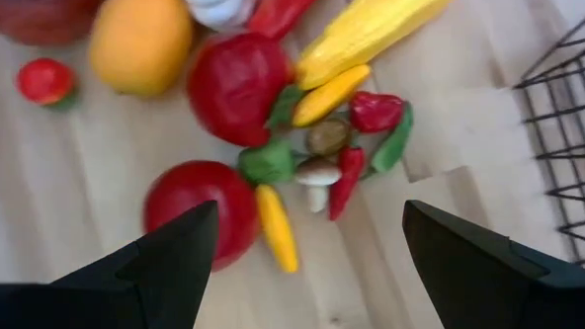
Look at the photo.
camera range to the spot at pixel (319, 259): 22.3 cm
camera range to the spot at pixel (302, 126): 22.0 cm
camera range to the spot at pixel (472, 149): 22.3 cm
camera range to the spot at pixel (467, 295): 7.9 cm
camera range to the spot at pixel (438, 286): 9.1 cm
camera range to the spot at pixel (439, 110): 22.5 cm
